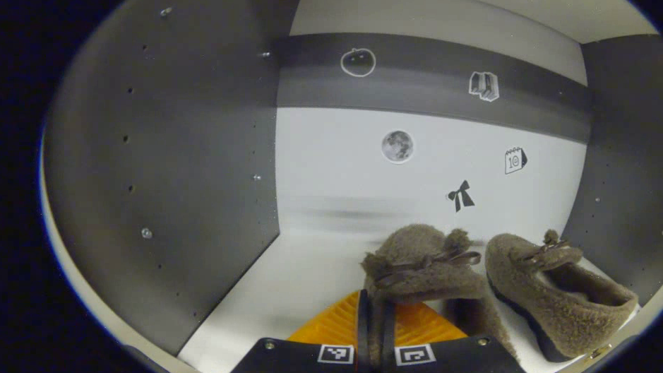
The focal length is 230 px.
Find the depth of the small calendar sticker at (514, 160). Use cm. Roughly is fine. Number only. 25
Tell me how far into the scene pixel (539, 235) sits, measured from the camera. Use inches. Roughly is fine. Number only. 11
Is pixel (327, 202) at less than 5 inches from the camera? no
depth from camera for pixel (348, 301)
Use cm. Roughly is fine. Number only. 12
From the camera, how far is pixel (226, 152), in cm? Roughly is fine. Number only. 19
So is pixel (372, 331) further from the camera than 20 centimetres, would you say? no
